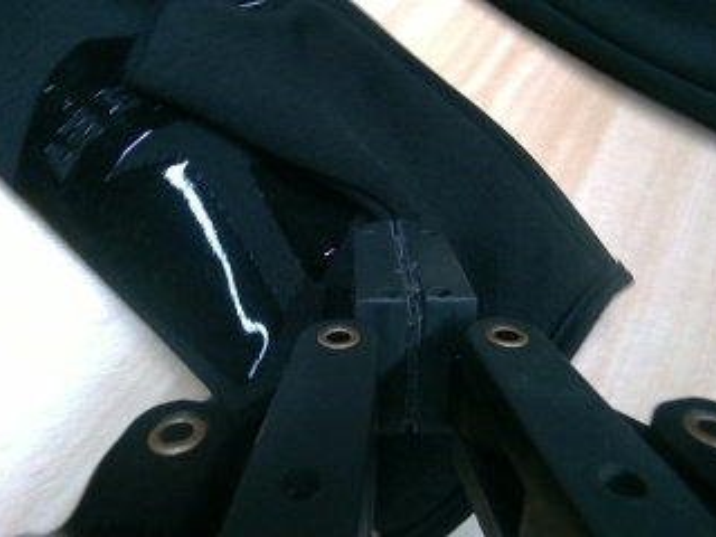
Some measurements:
**Question:** Where along the depth axis is the point at (x=359, y=151), counting from the camera?
**Answer:** ~0.116 meters

**Question:** how far between the point at (x=359, y=151) and the point at (x=242, y=108)
**Answer:** ~0.028 meters

**Question:** How long would a straight line from the point at (x=535, y=117) to the point at (x=336, y=39) be?
**Answer:** ~0.064 meters

